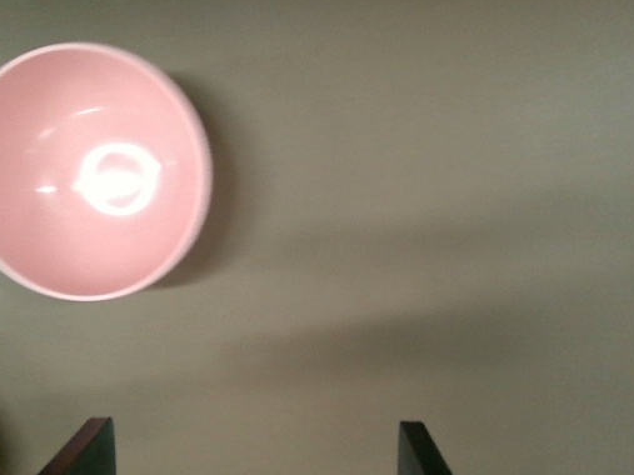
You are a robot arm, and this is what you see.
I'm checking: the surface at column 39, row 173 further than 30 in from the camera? nope
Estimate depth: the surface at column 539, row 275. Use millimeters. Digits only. 322
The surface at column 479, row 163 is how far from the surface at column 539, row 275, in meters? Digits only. 0.084
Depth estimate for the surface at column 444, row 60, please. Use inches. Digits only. 12.4
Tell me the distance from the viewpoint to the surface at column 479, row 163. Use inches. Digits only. 12.5
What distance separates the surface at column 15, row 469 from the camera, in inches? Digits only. 12.5
